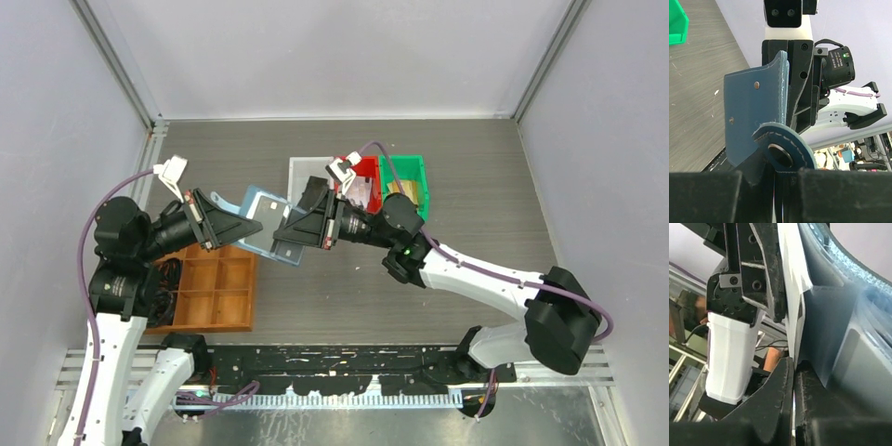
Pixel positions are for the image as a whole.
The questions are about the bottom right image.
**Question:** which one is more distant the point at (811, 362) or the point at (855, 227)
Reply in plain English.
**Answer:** The point at (855, 227), I'd say.

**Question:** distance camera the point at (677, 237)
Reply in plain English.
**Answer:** Approximately 0.714 m.

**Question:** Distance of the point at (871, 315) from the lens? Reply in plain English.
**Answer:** That's 0.108 m.

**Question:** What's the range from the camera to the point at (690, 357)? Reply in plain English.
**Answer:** Somewhere near 4.502 m.

